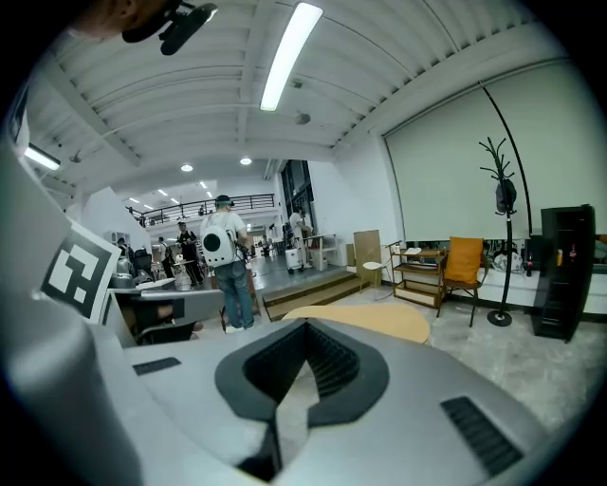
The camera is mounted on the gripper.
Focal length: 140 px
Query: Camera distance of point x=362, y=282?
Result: 2463 mm
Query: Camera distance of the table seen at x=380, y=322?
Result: 794 mm
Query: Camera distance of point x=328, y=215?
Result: 3661 mm
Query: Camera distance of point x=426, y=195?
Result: 1627 mm
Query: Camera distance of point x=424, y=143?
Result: 1430 mm
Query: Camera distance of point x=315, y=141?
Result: 2531 mm
